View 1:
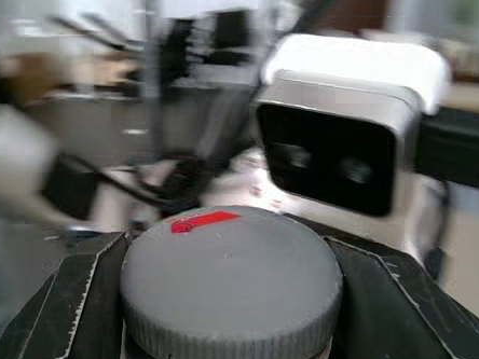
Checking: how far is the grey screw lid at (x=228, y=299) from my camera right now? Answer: Approximately 7.9 centimetres
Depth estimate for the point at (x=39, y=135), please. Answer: Approximately 26.7 centimetres
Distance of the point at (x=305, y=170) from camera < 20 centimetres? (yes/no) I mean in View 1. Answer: Yes
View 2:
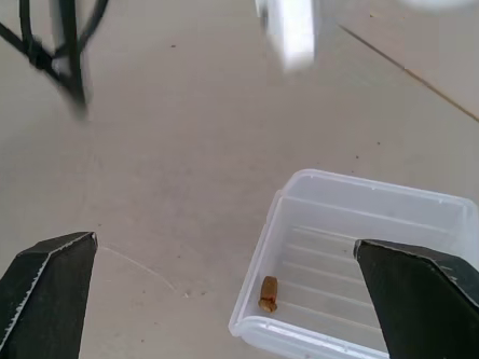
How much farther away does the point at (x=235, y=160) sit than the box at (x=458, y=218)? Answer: Approximately 8.2 centimetres
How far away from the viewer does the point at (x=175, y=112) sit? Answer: Approximately 37.0 centimetres
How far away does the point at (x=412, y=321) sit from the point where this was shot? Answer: Approximately 8.3 centimetres
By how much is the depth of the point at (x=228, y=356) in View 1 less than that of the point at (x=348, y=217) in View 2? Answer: 20.5 centimetres
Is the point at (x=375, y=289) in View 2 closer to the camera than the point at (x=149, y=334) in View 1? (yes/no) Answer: No
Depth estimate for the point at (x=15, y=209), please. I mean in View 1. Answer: Approximately 25.1 centimetres
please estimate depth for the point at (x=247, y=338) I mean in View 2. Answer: Approximately 22.6 centimetres
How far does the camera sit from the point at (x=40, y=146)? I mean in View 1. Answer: Approximately 26.1 centimetres
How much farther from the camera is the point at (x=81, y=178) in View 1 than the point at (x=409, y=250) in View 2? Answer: 18.5 centimetres
